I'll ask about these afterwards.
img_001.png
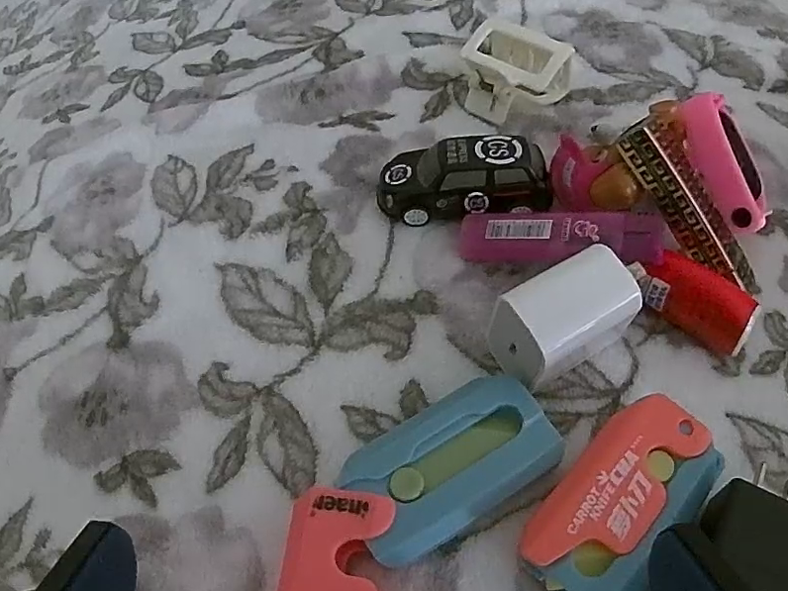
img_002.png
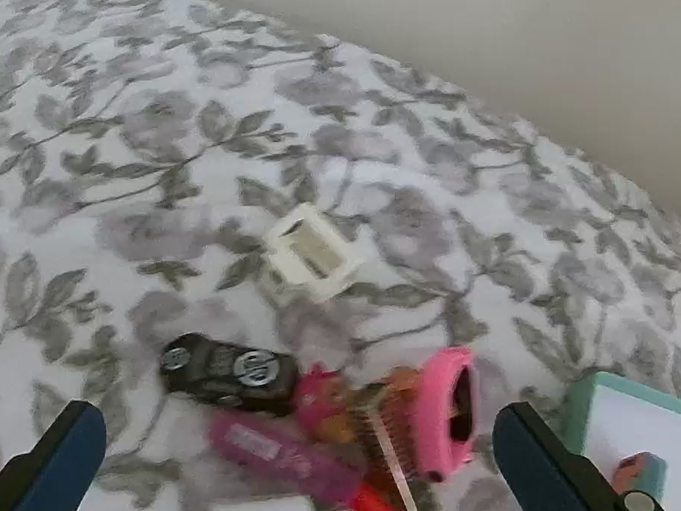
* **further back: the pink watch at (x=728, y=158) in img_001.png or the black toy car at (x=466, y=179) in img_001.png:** The black toy car.
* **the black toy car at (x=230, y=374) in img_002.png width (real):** 1.3 inches.
